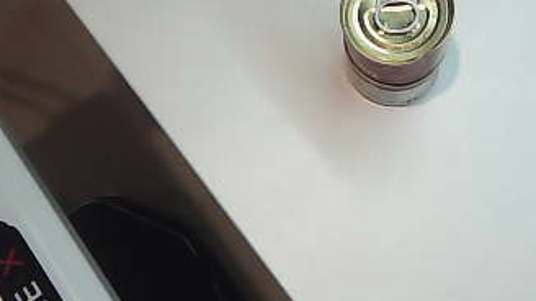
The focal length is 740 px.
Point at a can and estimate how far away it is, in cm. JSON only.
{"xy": [396, 8], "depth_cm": 35.7}
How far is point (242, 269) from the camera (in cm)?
113.6
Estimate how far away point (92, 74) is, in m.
1.276
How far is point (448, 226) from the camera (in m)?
0.399
